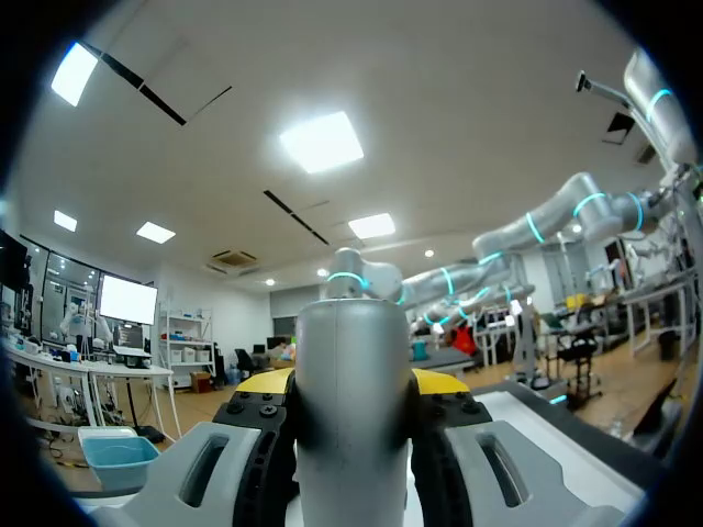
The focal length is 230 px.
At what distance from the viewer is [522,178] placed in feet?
7.722

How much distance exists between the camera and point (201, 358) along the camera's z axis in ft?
12.149

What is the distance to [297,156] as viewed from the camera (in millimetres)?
1877

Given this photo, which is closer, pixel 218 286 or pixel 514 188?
pixel 514 188

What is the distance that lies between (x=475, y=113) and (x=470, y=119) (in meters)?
0.078

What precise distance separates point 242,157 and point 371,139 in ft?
4.081

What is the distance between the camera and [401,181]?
253.8cm

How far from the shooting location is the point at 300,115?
1540 mm

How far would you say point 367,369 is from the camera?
3.05 inches

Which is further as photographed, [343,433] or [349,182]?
[349,182]

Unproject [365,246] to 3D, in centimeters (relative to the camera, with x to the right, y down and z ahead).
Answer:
(14.9, -46.0, 419.1)

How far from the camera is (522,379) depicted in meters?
1.681

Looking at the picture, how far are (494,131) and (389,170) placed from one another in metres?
1.240

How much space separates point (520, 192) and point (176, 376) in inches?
260.51

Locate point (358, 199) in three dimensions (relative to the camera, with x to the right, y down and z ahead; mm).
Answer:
(21, -914, 2831)

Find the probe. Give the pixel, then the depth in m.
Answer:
(352, 428), 0.070 m

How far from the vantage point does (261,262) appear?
442.2cm

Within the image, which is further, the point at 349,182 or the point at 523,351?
the point at 349,182
